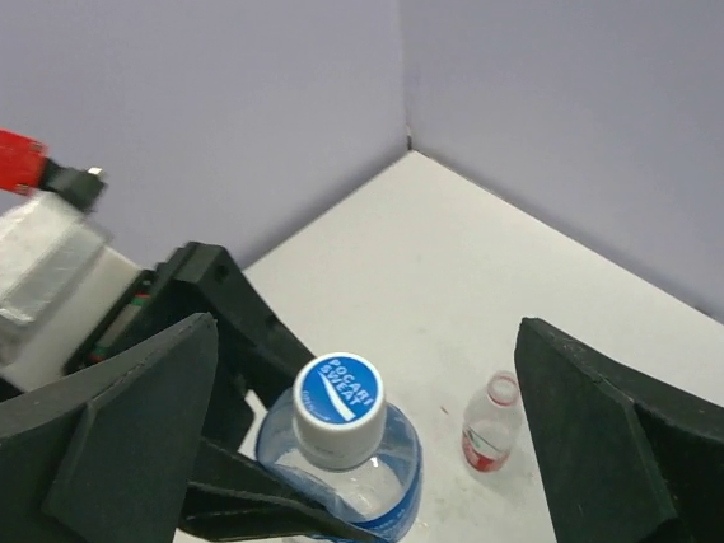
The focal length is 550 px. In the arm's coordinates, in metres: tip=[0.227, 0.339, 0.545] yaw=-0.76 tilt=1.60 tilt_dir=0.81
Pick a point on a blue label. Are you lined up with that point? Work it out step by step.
Blue label: at (340, 387)
Where the gripper would land if lowered straight down: (378, 396)
Offset right in the picture ≈ -0.013 m
Offset up in the picture ≈ 0.004 m
Picture right, in the arm's axes = (cos(yaw), sin(yaw)) = (cos(-0.76), sin(-0.76)) = (0.725, -0.689)
Picture up, in the arm's axes = (-sin(yaw), cos(yaw)) = (0.689, 0.725)
Move = offset right · picture right + offset up · picture up = -0.013 · (0.725, -0.689) + 0.004 · (0.689, 0.725) = (-0.007, 0.012) m
New position = tip + move = (0.227, 0.339) + (-0.007, 0.012) = (0.220, 0.351) m
Distance to move = √((-0.007)² + 0.012²) = 0.014 m
Lined up (within 0.02 m)? 0.014 < 0.02, so yes
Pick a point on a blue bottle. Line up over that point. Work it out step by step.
Blue bottle: at (336, 443)
Where the gripper would land if lowered straight down: (378, 396)
Offset right in the picture ≈ -0.015 m
Offset up in the picture ≈ -0.012 m
Picture right, in the arm's axes = (cos(yaw), sin(yaw)) = (cos(-0.76), sin(-0.76)) = (0.725, -0.689)
Picture up, in the arm's axes = (-sin(yaw), cos(yaw)) = (0.689, 0.725)
Move = offset right · picture right + offset up · picture up = -0.015 · (0.725, -0.689) + (-0.012) · (0.689, 0.725) = (-0.019, 0.002) m
New position = tip + move = (0.227, 0.339) + (-0.019, 0.002) = (0.208, 0.341) m
Distance to move = √((-0.019)² + 0.002²) = 0.019 m
Lined up before the move (within 0.02 m)? 0.019 < 0.02, so yes
